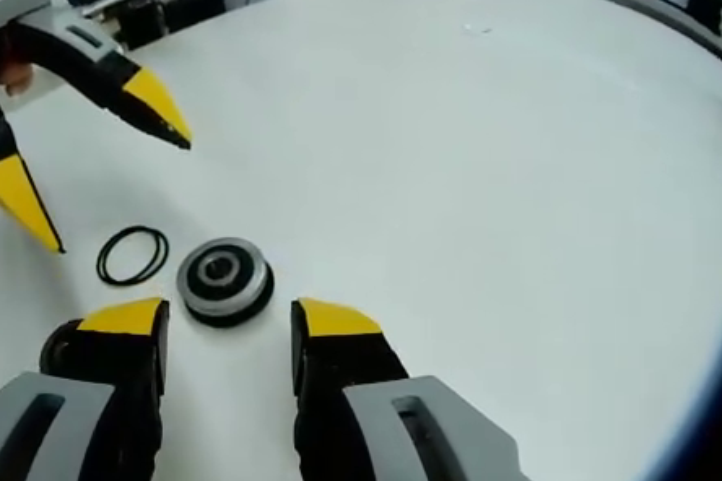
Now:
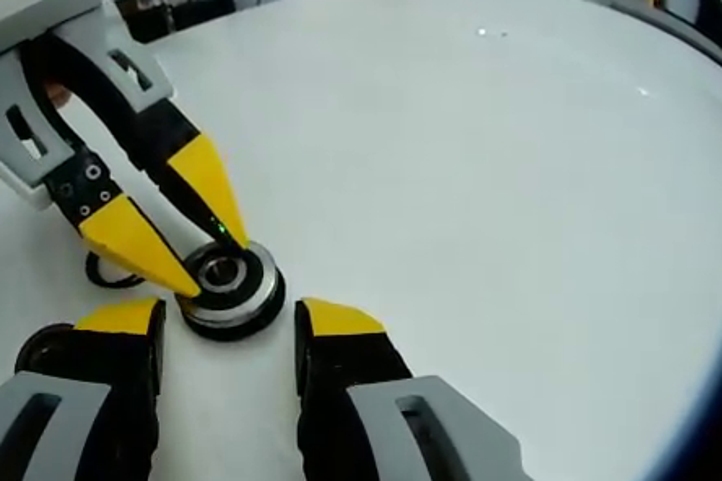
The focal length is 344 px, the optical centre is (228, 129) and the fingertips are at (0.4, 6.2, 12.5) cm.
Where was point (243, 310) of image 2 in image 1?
[237, 300]
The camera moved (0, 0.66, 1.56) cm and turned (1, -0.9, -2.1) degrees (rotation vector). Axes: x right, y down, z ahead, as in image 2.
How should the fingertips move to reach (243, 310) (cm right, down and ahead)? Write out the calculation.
Same point in image 1: (237, 300)
Lens distortion: too large to triangulate
Depth by eye ≈ 11.3 cm
Right of the camera ≈ 0.5 cm
Down from the camera ≈ 6.6 cm
Offset = (right, down, depth) - fingertips = (0.5, 6.6, 11.3) - (0.4, 6.2, 12.5) = (0.1, 0.4, -1.2) cm
Would closing now pinch that exact spot? yes
